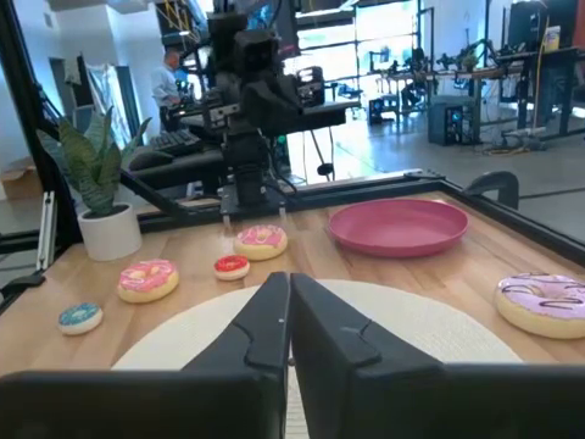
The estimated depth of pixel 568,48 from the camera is 14 ft.
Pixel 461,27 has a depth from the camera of 15 ft.
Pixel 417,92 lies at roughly 16 ft from the camera.
